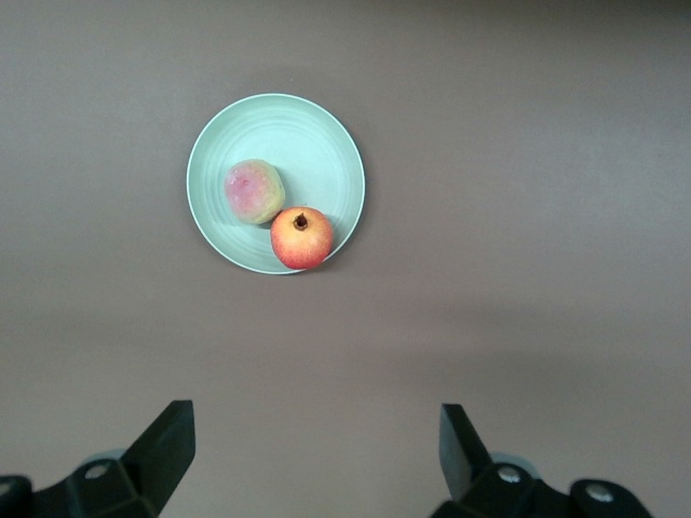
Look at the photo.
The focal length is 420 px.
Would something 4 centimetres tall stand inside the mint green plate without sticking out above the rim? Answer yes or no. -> No
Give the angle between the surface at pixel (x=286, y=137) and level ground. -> Roughly 2°
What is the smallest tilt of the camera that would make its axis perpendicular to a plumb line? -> Roughly 82°
